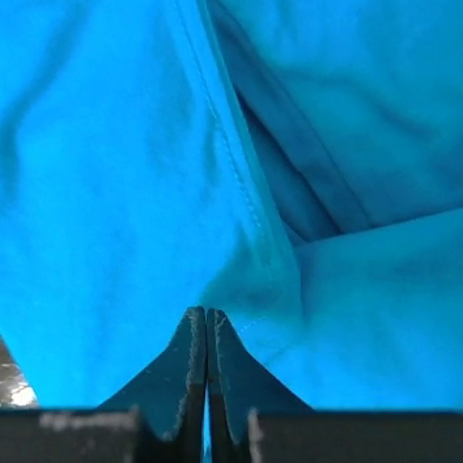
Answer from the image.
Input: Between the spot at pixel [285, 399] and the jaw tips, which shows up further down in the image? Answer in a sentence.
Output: The spot at pixel [285, 399] is further down in the image.
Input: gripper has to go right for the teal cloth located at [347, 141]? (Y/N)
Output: Y
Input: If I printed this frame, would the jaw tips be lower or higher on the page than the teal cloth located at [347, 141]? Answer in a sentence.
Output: The jaw tips are lower in the frame.
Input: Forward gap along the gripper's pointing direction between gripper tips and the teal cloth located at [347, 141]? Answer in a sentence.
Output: Depth-wise, along the approach, the teal cloth located at [347, 141] lies in front of the fingers by 48 mm.
